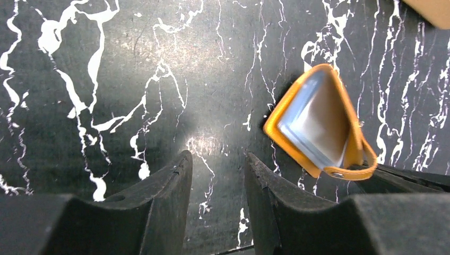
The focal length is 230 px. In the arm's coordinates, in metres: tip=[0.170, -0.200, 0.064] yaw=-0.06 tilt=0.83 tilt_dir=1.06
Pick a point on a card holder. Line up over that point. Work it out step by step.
Card holder: at (311, 126)
Where the gripper would land: (191, 142)
Error right in the picture ≈ 0.107 m
Error up in the picture ≈ 0.011 m
Picture right, in the arm's axes = (cos(yaw), sin(yaw)) = (cos(-0.06), sin(-0.06)) = (0.998, -0.060)
Picture up, in the arm's axes = (-sin(yaw), cos(yaw)) = (0.060, 0.998)
Move = error right * picture right + error up * picture up = 0.107 * (0.998, -0.060) + 0.011 * (0.060, 0.998) = (0.107, 0.005) m
Target = tip + move = (0.170, -0.200) + (0.107, 0.005) = (0.277, -0.195) m
Length of the move = sqrt(0.107^2 + 0.005^2) = 0.107 m
Lined up before moving (within 0.02 m)? 0.107 >= 0.02, so no
